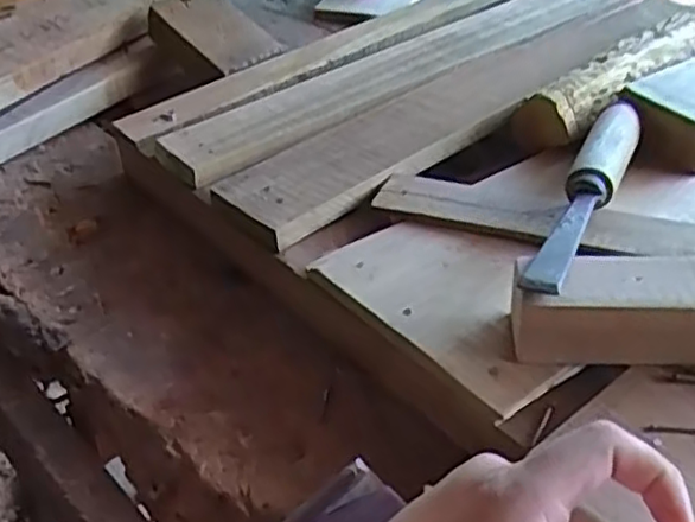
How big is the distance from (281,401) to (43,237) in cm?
24.8

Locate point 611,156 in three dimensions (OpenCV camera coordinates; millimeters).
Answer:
(154, -61, 467)

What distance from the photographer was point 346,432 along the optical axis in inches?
16.83

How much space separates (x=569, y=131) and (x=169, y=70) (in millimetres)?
369

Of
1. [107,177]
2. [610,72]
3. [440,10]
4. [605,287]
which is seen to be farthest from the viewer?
[440,10]

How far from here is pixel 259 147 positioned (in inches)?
21.86

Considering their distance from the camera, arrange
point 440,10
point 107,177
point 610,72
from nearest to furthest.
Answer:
point 610,72, point 107,177, point 440,10

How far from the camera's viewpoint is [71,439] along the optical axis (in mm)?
467

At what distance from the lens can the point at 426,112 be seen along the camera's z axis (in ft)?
1.87

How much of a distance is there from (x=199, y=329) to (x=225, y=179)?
0.10 metres

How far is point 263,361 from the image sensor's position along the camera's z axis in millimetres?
470

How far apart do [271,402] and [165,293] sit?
12.3 cm

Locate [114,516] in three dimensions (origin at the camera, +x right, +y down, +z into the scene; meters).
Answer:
(-0.126, 0.138, 0.426)

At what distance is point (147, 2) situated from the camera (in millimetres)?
723

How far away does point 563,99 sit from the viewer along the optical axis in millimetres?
536

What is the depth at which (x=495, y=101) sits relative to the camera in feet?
1.88

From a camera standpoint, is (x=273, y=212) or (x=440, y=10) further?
(x=440, y=10)

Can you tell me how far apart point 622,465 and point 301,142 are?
34.3 cm

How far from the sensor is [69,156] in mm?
671

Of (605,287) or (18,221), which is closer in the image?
(605,287)

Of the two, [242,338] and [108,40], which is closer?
[242,338]

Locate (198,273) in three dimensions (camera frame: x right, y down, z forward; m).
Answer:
(-0.100, 0.008, 0.532)

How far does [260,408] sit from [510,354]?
0.14 meters
